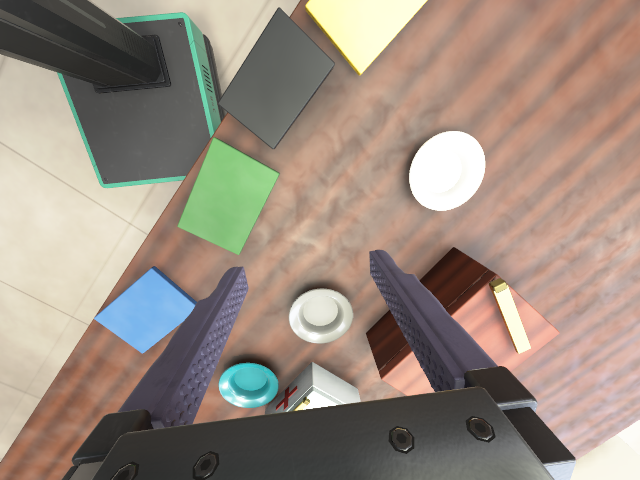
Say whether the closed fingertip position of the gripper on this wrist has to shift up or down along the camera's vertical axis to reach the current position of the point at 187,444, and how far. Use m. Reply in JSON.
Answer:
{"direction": "down", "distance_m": 0.022}

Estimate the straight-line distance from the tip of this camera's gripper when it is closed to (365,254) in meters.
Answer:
0.229

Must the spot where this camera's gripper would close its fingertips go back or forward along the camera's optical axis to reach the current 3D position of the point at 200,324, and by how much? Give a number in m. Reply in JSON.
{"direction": "back", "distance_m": 0.061}

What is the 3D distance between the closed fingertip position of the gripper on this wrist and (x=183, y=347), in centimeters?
8.7

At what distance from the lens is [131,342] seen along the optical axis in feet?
1.307

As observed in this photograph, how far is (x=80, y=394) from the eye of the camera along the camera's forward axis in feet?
1.440

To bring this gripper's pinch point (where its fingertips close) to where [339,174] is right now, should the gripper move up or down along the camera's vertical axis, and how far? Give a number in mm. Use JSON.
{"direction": "up", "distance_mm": 108}

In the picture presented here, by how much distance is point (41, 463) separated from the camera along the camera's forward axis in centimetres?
48.8

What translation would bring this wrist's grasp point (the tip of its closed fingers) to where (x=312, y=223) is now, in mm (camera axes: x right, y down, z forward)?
(-3, -43, 195)

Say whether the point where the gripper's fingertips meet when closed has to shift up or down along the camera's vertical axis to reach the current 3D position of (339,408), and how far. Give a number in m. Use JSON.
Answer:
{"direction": "down", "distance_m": 0.017}

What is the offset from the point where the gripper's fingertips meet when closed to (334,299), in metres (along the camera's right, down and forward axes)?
(0.030, 0.071, 0.220)

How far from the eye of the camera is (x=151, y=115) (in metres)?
0.759

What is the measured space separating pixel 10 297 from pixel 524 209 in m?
1.947

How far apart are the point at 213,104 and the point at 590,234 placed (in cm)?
96.2

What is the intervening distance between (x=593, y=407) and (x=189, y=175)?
2.877ft

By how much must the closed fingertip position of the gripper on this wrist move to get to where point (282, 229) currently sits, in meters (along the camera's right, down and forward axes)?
(-0.046, -0.035, 0.195)

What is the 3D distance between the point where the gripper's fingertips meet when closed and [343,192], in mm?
206

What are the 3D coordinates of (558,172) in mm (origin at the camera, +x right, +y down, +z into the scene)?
(336, -95, 358)

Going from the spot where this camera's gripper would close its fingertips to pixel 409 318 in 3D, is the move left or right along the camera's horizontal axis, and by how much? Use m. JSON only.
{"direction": "right", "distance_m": 0.043}

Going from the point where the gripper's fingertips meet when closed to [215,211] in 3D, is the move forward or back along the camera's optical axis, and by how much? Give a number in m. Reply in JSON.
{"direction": "forward", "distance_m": 0.172}
